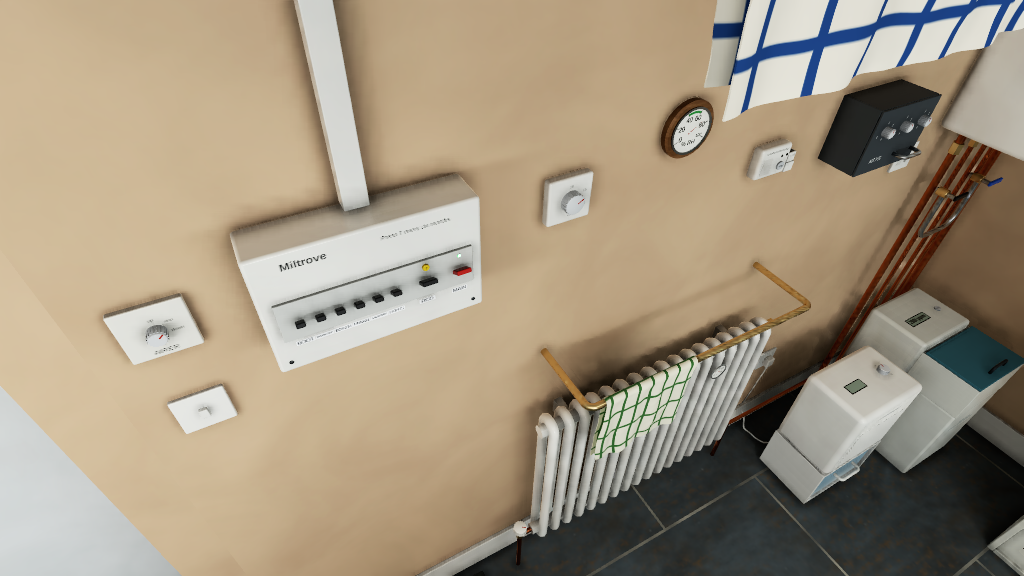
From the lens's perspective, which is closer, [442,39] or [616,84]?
[442,39]

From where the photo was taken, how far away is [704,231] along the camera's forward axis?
1.404 meters

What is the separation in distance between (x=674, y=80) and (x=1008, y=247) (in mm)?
1868

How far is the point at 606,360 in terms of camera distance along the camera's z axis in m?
1.558

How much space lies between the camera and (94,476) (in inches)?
37.26

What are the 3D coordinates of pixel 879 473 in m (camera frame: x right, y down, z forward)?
(1.459, 0.736, 2.223)

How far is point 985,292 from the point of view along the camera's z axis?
2.192 meters

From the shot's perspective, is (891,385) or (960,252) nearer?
(891,385)

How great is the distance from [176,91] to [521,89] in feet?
1.577

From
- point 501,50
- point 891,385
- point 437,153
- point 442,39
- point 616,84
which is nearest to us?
point 442,39

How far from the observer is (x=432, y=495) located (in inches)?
60.67

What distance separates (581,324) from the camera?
4.554ft

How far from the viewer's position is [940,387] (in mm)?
1978

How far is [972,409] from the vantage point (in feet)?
6.697

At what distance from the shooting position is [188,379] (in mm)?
920

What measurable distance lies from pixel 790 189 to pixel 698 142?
486 mm

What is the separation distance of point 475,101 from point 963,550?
236.5 cm

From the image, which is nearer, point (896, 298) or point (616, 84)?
point (616, 84)

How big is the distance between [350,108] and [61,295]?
0.456m

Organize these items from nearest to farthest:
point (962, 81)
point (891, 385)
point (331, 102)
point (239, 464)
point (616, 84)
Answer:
point (331, 102), point (616, 84), point (239, 464), point (962, 81), point (891, 385)

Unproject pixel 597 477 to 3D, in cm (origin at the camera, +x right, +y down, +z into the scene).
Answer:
(26.4, 58.5, 172.8)

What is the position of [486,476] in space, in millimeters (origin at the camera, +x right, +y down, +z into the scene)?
(-74, 548, 1627)

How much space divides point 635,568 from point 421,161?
1.674 metres
